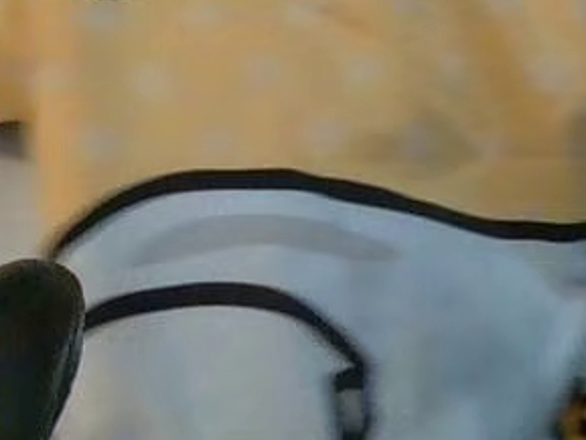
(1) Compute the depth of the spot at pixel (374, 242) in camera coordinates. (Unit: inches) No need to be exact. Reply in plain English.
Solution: The depth is 9 inches.
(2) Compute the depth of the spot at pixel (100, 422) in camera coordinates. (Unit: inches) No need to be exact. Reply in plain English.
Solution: The depth is 7 inches.
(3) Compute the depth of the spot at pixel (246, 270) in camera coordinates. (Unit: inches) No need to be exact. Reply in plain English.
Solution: The depth is 8 inches.
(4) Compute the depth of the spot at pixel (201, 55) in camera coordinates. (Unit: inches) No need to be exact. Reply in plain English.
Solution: The depth is 9 inches.
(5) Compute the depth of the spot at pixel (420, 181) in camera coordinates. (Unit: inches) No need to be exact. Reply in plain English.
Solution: The depth is 9 inches.
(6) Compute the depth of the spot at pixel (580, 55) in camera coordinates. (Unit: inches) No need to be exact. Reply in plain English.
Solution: The depth is 10 inches.
